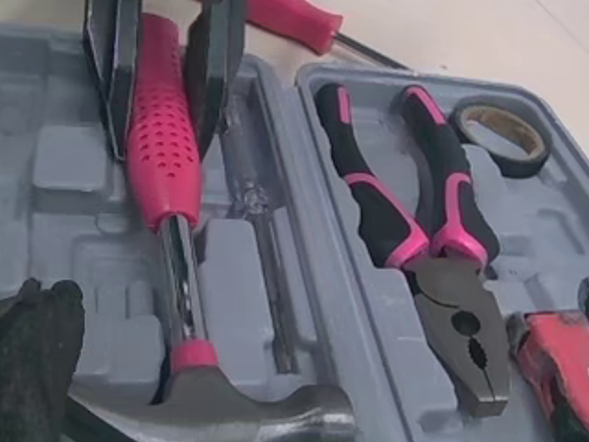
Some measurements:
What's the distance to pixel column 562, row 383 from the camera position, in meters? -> 0.212 meters
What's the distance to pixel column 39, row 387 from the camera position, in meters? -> 0.083 meters
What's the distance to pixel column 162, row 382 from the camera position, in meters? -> 0.186 meters
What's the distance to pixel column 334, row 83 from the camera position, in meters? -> 0.303 meters
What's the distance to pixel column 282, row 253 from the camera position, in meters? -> 0.226 meters
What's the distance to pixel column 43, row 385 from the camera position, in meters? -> 0.083 meters
